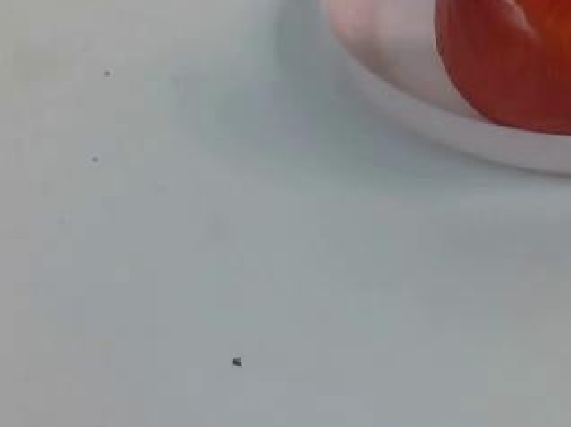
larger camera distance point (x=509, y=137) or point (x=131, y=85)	point (x=131, y=85)
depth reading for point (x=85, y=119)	39 cm
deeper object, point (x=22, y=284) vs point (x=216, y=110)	point (x=216, y=110)
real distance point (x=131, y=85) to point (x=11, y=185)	7 cm
